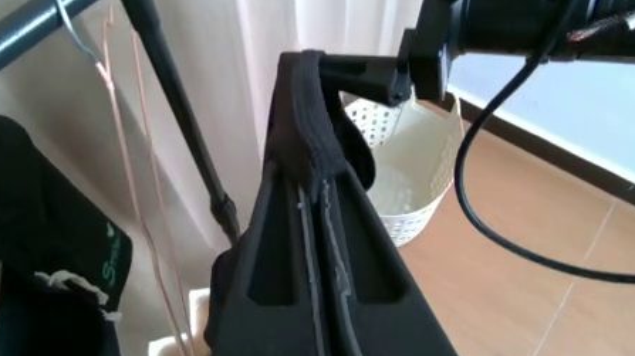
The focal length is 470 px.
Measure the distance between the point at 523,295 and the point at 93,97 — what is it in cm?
122.9

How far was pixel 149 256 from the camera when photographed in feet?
3.182

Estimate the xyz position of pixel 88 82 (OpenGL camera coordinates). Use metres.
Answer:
(-0.302, 0.126, -0.590)

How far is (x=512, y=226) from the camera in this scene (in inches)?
57.78

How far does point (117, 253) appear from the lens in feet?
2.226

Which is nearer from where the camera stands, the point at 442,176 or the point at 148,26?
the point at 148,26

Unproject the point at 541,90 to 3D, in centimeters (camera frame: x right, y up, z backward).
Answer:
(65.1, 25.7, -142.8)

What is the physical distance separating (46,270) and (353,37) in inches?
37.94

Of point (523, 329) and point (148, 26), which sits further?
point (523, 329)

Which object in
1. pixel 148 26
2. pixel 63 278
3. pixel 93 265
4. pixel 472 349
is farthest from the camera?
pixel 472 349

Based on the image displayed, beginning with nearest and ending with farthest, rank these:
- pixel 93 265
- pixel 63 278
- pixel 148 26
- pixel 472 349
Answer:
pixel 148 26, pixel 63 278, pixel 93 265, pixel 472 349

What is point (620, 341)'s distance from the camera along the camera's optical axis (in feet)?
4.200

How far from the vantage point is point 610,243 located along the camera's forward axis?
4.710ft

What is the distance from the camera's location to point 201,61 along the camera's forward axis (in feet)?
2.568

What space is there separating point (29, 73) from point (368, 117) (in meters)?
0.998

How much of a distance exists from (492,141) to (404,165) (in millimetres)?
353

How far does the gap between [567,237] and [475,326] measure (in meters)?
0.413

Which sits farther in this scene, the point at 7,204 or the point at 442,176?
the point at 442,176

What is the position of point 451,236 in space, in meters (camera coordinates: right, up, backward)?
(0.400, -0.177, -1.454)

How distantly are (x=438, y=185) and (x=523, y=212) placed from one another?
0.333 m

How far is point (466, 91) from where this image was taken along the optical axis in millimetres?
1597

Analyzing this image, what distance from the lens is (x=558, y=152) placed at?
1.541m

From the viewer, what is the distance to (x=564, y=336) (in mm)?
1287
